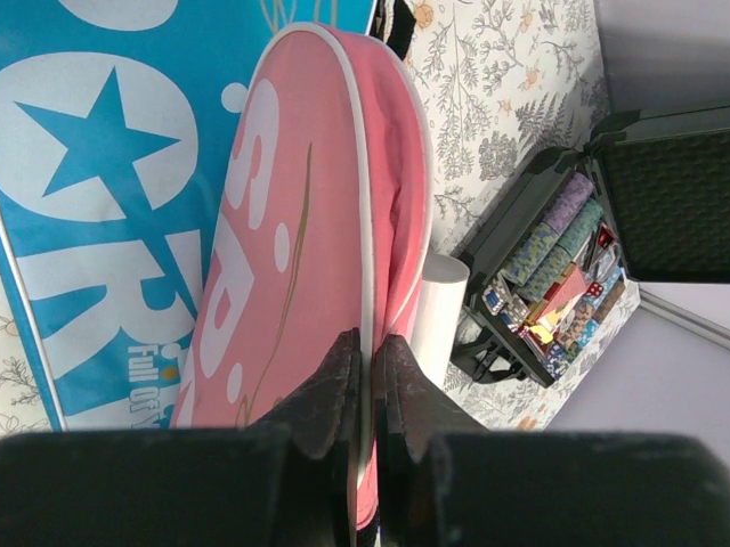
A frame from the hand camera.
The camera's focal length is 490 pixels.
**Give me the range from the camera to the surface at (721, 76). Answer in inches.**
19.5 inches.

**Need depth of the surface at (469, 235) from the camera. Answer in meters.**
0.542 meters.

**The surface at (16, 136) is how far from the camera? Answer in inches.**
9.7 inches.

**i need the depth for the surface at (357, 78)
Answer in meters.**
0.135 meters.

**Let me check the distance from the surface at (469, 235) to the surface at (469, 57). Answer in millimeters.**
187 millimeters.

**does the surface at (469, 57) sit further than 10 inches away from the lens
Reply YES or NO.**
YES.

